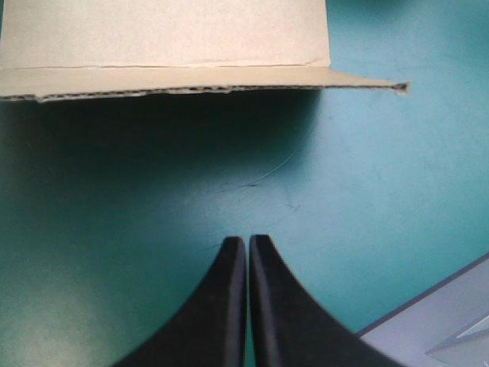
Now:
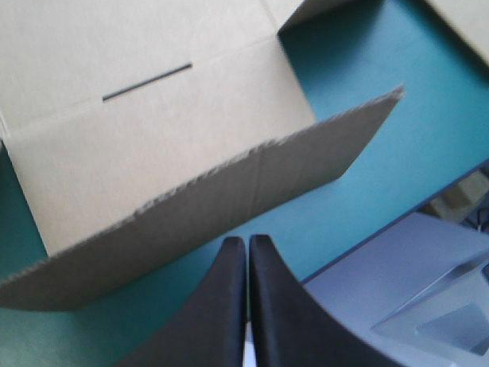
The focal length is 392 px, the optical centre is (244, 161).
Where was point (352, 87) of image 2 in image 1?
[440, 83]
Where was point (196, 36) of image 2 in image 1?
[253, 20]
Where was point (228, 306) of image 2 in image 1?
on the gripper
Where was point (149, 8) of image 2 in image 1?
out of view
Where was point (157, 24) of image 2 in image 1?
[208, 6]
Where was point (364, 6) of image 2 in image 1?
out of view
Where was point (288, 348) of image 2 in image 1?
on the gripper
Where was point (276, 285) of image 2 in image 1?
on the gripper
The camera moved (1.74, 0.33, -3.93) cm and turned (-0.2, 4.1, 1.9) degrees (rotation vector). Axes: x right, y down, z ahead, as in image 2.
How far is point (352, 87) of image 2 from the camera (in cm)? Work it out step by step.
Same point in image 1: (440, 83)
Lens distortion: small
Without the rotation = (440, 83) rotated by (0.2, -4.1, -1.9) degrees = (404, 78)
Disparity in x = 404 - 352 = 52 px
Pixels from centre = 404 - 244 = 160 px
Depth = (focal length * move right - pixels from centre * move ahead) / disparity = (392 * 1.74 - 160 * (-3.93)) / 52 = (682.08 - (-628.8)) / 52 = 1310.88 / 52 = 25.2 cm
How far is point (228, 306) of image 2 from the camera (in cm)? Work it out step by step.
Same point in image 1: it moves with the camera, so can't triangulate
Estimated depth ≈ 7.8 cm
